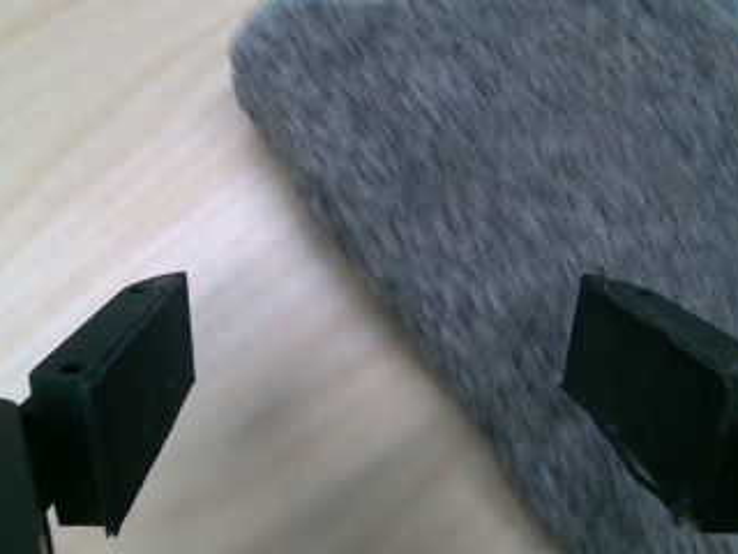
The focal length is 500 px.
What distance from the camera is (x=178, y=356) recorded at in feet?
0.284

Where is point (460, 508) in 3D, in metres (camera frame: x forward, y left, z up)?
(0.118, -0.021, -0.054)

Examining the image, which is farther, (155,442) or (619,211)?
(619,211)

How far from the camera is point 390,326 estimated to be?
13.2 centimetres

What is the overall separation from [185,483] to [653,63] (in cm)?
16.7

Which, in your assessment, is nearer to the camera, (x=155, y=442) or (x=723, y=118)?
(x=155, y=442)

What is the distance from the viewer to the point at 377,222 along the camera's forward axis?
0.390ft

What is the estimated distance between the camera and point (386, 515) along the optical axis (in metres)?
0.116

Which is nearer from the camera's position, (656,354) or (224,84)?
(656,354)

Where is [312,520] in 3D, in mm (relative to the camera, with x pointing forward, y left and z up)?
(115, 13, -56)

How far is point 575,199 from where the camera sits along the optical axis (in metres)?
0.125

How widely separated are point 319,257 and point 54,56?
11.4cm

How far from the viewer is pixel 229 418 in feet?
0.399

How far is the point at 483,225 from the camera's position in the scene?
4.83 inches

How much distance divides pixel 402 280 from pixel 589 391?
0.050 m

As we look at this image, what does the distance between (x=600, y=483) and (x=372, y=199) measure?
0.250 ft

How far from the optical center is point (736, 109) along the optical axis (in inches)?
5.34

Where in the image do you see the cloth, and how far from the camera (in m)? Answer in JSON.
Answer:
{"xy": [561, 174], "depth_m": 0.128}
